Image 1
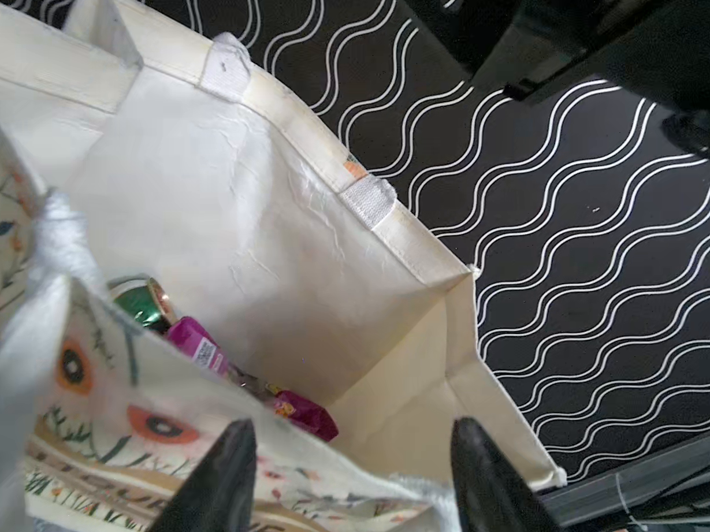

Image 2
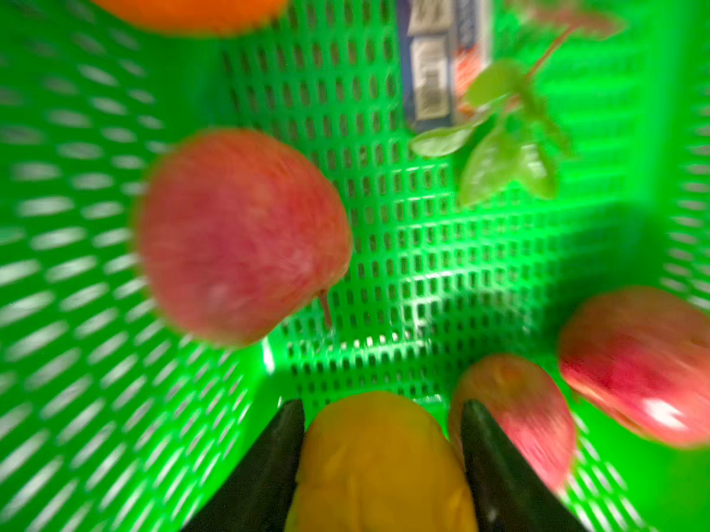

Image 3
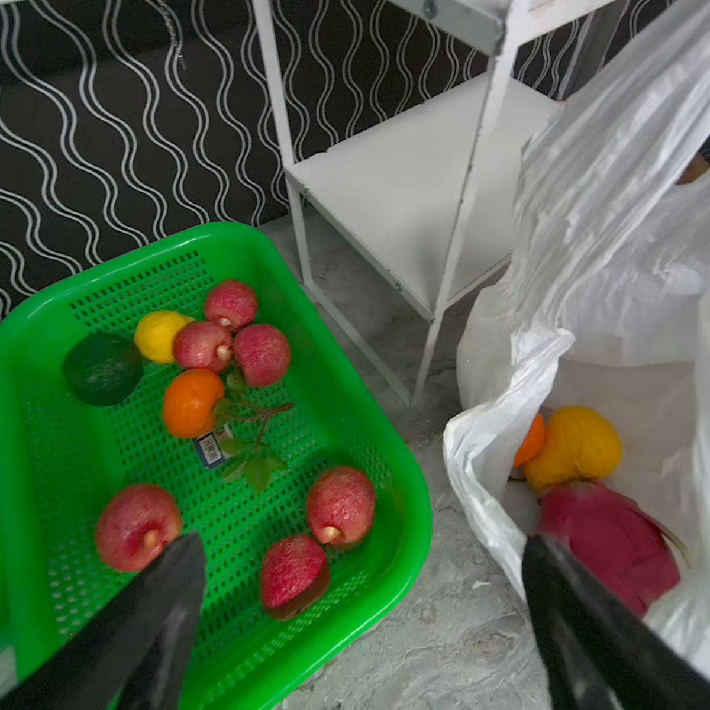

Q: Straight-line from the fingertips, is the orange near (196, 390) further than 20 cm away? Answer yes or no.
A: yes
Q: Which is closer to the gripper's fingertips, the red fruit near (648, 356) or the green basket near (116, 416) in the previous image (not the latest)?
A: green basket
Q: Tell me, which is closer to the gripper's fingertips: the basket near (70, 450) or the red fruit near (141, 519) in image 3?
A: red fruit
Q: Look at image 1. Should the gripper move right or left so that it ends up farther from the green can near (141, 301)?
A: right
